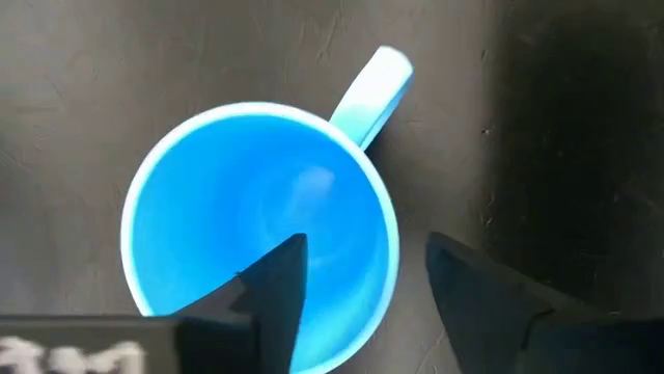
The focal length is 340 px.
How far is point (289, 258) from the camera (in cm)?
8.3
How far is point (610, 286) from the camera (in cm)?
17.9
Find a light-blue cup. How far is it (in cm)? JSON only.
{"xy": [259, 175], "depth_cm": 16.9}
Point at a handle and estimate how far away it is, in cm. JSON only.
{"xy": [379, 87], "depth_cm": 10.6}
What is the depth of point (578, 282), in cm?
18.0
